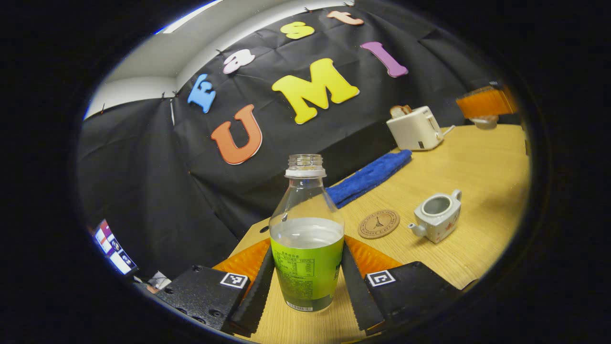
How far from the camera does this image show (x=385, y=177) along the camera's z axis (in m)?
0.373

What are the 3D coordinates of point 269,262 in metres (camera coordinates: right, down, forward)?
(-0.027, 0.075, 0.096)

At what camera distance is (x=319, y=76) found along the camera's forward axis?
1.697ft

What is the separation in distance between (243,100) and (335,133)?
44.8 centimetres

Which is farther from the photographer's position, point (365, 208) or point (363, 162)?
point (363, 162)

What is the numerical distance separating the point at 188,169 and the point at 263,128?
0.474 m

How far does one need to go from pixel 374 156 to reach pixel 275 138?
1.335 ft

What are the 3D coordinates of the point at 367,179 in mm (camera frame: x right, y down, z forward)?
(173, 16, 397)

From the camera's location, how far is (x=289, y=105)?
0.554 m

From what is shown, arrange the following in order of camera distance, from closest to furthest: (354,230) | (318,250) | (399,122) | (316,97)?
(318,250), (354,230), (399,122), (316,97)

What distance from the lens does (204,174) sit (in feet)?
2.059

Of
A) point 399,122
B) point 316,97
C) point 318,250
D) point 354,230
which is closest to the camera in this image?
point 318,250

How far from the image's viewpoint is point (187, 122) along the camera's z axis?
0.610m

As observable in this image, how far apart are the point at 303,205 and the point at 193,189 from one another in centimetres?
74.9

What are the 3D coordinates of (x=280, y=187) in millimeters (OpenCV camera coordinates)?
(-98, 58, 621)

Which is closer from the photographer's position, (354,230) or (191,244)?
(354,230)

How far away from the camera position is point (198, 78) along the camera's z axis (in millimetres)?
575

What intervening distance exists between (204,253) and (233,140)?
0.604 m

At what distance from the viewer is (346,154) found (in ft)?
1.865

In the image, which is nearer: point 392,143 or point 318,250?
point 318,250

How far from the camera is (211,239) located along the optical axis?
0.553 metres

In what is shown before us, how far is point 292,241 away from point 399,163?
1.344 ft

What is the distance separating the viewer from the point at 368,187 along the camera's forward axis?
0.373m
